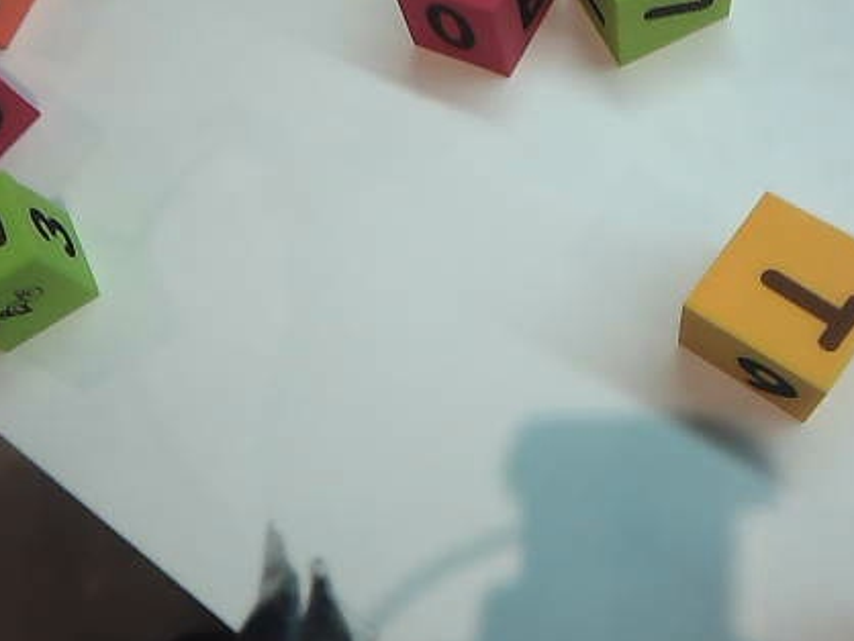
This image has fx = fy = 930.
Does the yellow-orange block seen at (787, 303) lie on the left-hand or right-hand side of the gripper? I'm going with right.
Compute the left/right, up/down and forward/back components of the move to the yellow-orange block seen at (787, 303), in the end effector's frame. It's 5.3in to the right, 3.7in down and 7.3in forward.
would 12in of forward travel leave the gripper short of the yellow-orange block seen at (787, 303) No
